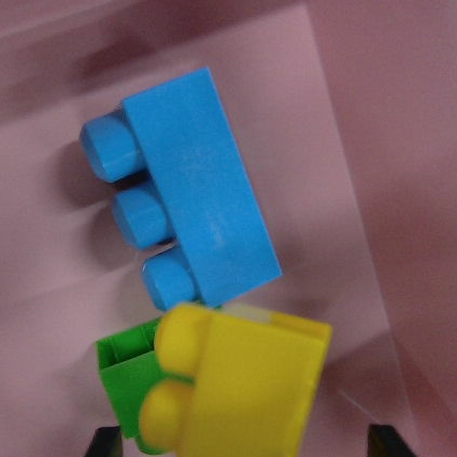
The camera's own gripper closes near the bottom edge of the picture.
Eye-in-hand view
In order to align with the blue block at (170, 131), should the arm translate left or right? Left.
